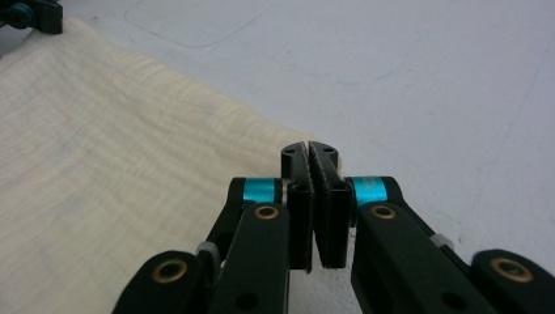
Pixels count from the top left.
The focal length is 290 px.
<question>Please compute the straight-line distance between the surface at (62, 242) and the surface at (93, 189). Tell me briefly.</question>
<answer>Best guess: 3.1 cm.</answer>
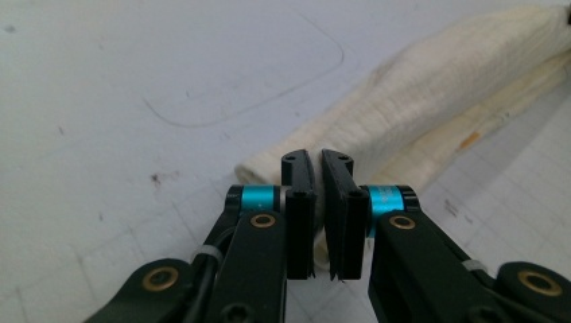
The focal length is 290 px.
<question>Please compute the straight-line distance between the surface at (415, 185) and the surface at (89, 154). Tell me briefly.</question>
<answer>Best guess: 16.3 cm.</answer>
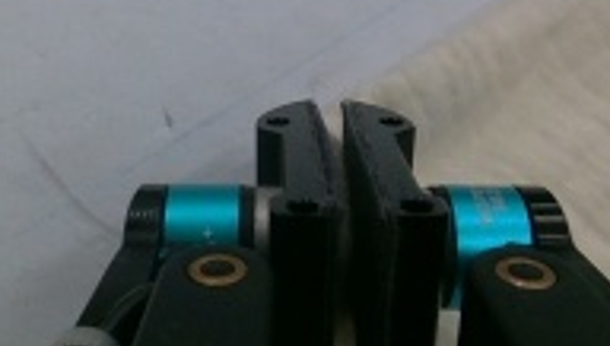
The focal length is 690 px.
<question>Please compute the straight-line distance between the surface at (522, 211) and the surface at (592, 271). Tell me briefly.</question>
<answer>Best guess: 1.0 cm.</answer>
